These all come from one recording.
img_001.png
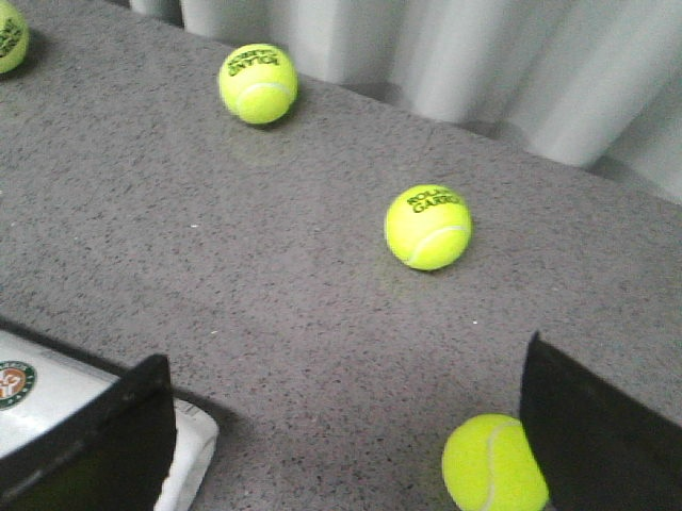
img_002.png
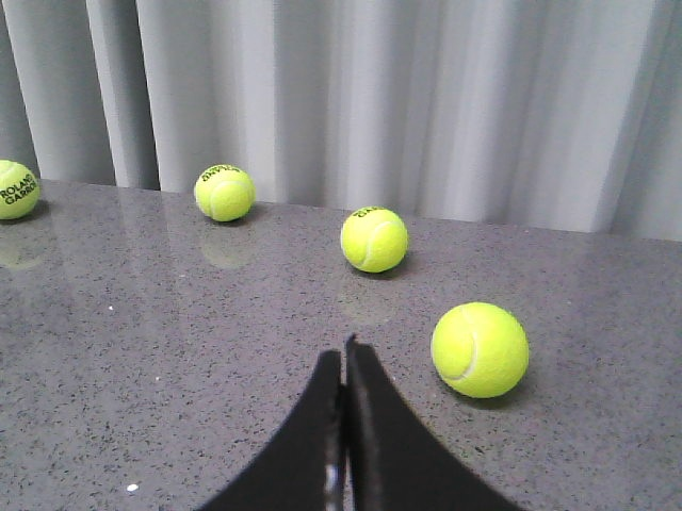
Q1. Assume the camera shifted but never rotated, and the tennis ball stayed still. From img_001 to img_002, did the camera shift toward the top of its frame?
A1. yes

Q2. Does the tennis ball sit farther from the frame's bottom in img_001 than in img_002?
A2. yes

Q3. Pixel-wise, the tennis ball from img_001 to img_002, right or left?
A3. right

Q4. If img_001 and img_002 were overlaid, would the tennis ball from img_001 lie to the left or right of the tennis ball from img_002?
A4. left

